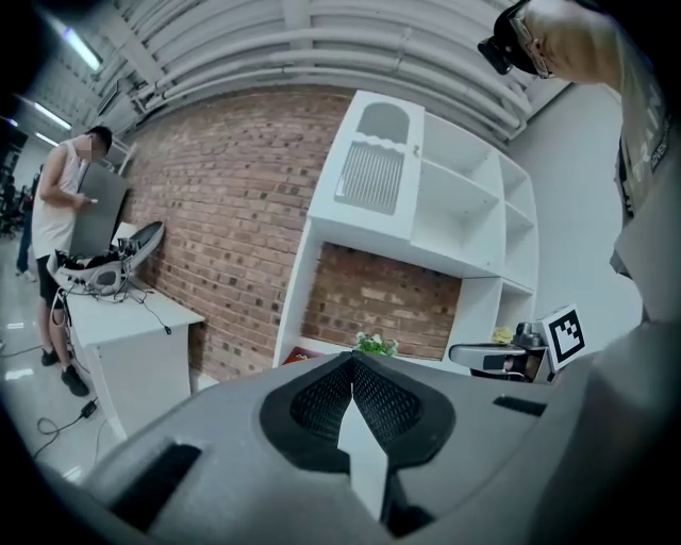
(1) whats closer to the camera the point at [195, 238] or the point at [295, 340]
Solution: The point at [295, 340].
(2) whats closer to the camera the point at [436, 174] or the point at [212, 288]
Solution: The point at [436, 174].
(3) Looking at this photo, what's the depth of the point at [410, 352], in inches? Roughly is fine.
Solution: 29 inches.
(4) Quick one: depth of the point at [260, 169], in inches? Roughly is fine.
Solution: 30 inches.
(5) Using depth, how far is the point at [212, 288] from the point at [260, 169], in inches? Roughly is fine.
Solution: 28 inches.
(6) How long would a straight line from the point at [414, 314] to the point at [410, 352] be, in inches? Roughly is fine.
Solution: 8 inches.
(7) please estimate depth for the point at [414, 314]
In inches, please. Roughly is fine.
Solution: 29 inches.
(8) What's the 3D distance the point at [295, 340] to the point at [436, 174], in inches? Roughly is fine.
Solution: 33 inches.
